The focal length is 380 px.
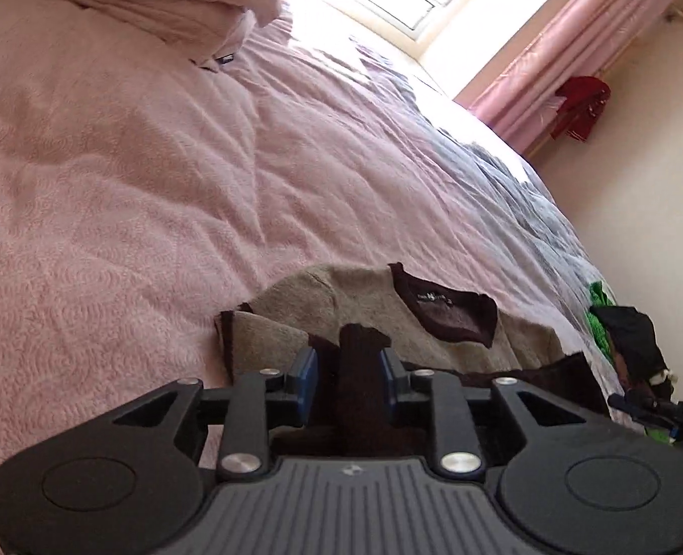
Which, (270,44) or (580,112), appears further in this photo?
(580,112)

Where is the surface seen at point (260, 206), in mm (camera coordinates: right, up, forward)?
(-74, 64, 331)

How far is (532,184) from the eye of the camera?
3.808 feet

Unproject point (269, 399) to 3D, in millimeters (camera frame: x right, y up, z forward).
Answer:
(-19, -32, 93)

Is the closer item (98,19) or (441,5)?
(98,19)

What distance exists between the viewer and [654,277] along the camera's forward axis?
1374mm

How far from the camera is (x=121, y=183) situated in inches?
9.35

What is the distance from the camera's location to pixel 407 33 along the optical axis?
2.137 m

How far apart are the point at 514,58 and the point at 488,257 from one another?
5.607 feet

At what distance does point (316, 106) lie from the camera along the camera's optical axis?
526 mm

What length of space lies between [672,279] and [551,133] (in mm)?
1081

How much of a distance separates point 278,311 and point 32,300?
0.497ft

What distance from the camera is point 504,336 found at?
378 mm

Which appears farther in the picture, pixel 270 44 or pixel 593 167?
pixel 593 167

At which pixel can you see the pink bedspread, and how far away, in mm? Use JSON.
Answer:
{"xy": [136, 197], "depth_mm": 237}

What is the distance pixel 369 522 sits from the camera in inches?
1.88

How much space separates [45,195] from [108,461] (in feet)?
0.717

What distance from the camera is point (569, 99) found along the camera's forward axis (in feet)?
5.421
